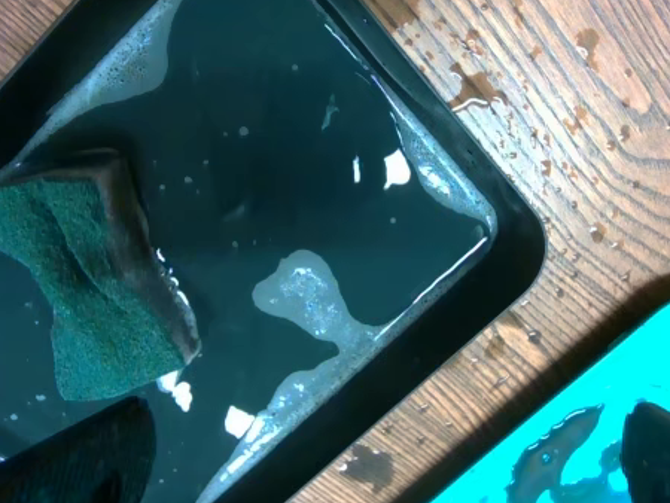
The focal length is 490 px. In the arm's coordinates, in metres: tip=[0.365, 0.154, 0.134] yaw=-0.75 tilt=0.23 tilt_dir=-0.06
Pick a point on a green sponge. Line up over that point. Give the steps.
Green sponge: pixel (57, 216)
Where the gripper would land: (333, 238)
Offset right in the picture ~ -0.100 m
Offset up in the picture ~ 0.020 m
Picture right, in the arm's axes = (cos(yaw), sin(yaw)) = (cos(-0.75), sin(-0.75)) = (0.732, -0.682)
Picture up, in the arm's axes = (-sin(yaw), cos(yaw)) = (0.682, 0.732)
Move = offset right * picture right + offset up * picture up = -0.100 * (0.732, -0.682) + 0.020 * (0.682, 0.732) = (-0.060, 0.083) m
Target = tip + move = (0.365, 0.154) + (-0.060, 0.083) = (0.305, 0.237) m
Length of the move = sqrt((-0.060)**2 + 0.083**2) = 0.102 m
Lined up before the move (within 0.02 m)? 0.102 >= 0.02, so no
